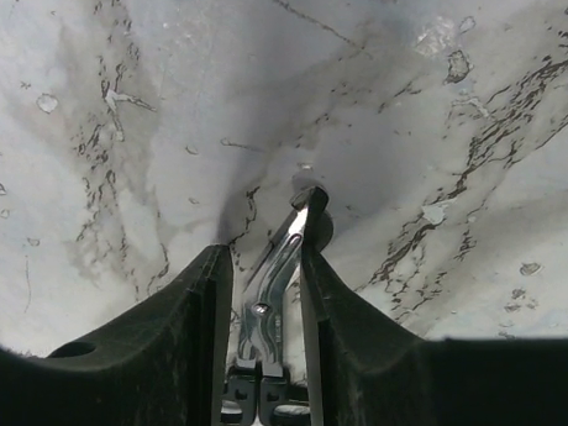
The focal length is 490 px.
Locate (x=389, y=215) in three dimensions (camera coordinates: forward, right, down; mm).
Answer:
(139, 30, 1)

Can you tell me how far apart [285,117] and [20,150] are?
7.8cm

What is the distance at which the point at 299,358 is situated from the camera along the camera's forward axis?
7.57 inches

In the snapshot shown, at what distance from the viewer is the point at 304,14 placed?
10.3 cm

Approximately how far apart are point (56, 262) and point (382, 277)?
0.113 metres

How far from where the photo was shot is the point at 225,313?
0.151 metres

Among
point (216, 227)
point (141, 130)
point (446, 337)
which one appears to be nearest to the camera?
point (141, 130)

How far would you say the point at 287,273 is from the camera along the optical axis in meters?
0.157

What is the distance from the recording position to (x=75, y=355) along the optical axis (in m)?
0.071

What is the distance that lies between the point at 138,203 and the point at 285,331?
0.073 meters

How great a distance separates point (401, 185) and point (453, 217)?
0.063 feet

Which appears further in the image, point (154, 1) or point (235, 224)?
point (235, 224)

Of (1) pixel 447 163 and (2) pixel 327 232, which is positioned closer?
(1) pixel 447 163

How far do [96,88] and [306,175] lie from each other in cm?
5.9

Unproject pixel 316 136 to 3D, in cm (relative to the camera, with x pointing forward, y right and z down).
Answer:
(12.3, 0.8, -2.0)

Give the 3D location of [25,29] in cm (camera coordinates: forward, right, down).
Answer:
(11.2, -6.1, -4.4)

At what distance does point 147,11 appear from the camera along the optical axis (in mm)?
106

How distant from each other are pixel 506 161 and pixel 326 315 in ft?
0.214

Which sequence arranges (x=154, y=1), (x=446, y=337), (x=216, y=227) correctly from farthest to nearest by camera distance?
1. (x=446, y=337)
2. (x=216, y=227)
3. (x=154, y=1)

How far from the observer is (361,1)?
0.100 m

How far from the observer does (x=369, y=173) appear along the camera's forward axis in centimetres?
12.9

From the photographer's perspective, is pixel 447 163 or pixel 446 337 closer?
pixel 447 163

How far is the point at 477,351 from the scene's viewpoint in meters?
0.033
